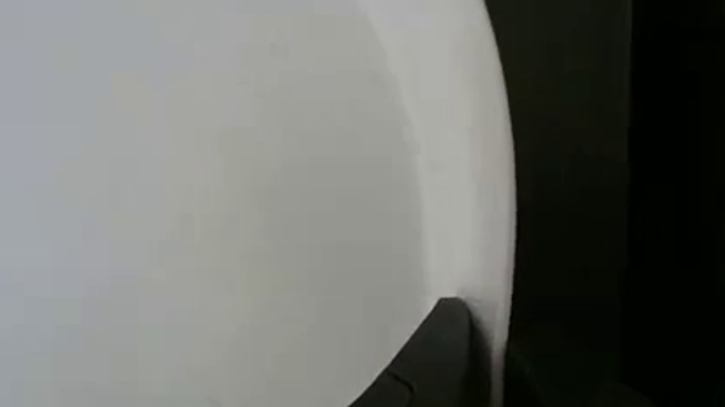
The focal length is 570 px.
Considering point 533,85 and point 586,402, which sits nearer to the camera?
point 586,402

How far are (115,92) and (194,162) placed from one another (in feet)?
0.075

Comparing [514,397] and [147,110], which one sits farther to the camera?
[147,110]

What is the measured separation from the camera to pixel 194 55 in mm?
126

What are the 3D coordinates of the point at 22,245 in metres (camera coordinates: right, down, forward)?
(-0.074, 0.009, 0.133)

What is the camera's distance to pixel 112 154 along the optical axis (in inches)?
5.11

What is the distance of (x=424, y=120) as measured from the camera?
0.115 m

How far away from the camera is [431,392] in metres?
0.067

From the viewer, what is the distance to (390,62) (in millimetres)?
118

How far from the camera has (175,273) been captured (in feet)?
0.420

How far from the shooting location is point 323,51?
121 millimetres

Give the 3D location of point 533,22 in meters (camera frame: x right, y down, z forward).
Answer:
(0.037, -0.039, 0.122)

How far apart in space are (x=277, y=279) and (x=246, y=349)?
17 mm

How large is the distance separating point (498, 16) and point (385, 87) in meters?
0.030

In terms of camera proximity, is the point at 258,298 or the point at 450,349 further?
the point at 258,298

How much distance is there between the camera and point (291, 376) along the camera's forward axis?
122 millimetres

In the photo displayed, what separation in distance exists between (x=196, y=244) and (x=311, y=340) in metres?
0.032

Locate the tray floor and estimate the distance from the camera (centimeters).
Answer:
(579,166), 12.0 centimeters
